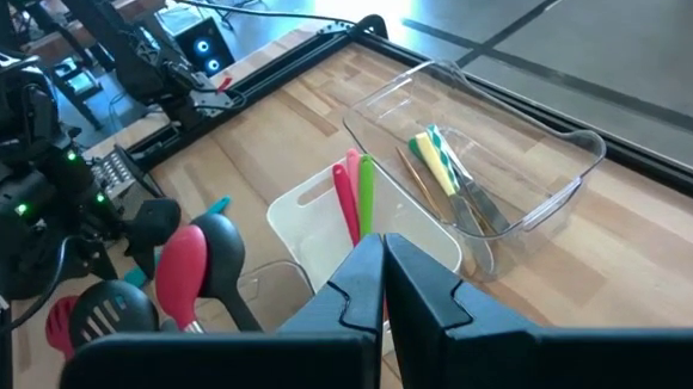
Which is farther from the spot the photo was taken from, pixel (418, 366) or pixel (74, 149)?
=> Pixel (74, 149).
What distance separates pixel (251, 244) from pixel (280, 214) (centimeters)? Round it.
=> Around 10 cm.
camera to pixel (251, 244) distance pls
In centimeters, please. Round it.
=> Around 53 cm.
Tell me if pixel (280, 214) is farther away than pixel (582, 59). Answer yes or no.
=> No.
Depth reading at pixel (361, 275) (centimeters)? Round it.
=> Around 8 cm.
